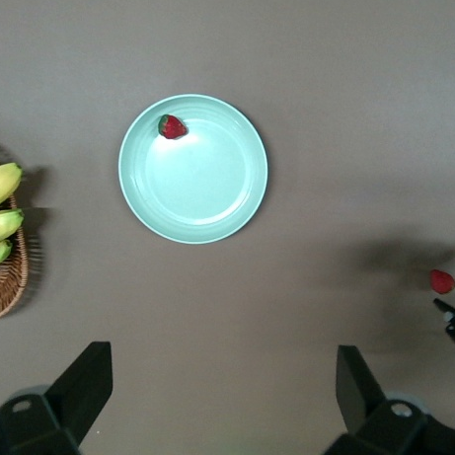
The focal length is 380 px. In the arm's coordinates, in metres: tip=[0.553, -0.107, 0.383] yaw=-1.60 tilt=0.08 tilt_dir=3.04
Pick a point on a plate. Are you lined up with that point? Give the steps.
Plate: at (193, 188)
Spot straight below the gripper: (243, 222)
Offset right in the picture ≈ -0.066 m
Offset up in the picture ≈ 0.047 m
Picture right, in the arm's axes = (cos(yaw), sin(yaw)) = (cos(-1.60), sin(-1.60)) = (-0.029, -1.000)
Picture up, in the arm's axes = (-sin(yaw), cos(yaw)) = (1.000, -0.029)
Move = offset right × picture right + offset up × picture up = -0.066 × (-0.029, -1.000) + 0.047 × (1.000, -0.029) = (0.049, 0.065) m
Target = tip + move = (0.553, -0.107) + (0.049, 0.065) = (0.602, -0.042) m
Distance to move = √(0.049² + 0.065²) = 0.081 m
Lined up (within 0.02 m)? 0.081 ≥ 0.02, so no
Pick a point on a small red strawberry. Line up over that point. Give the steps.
Small red strawberry: at (172, 128)
Spot straight below the gripper: (243, 222)
Offset right in the picture ≈ -0.088 m
Offset up in the picture ≈ 0.125 m
Picture right, in the arm's axes = (cos(yaw), sin(yaw)) = (cos(-1.60), sin(-1.60)) = (-0.029, -1.000)
Picture up, in the arm's axes = (-sin(yaw), cos(yaw)) = (1.000, -0.029)
Move = offset right × picture right + offset up × picture up = -0.088 × (-0.029, -1.000) + 0.125 × (1.000, -0.029) = (0.128, 0.084) m
Target = tip + move = (0.553, -0.107) + (0.128, 0.084) = (0.681, -0.023) m
Distance to move = √(0.128² + 0.084²) = 0.153 m
Lined up to begin with (within 0.02 m)? 0.153 ≥ 0.02, so no
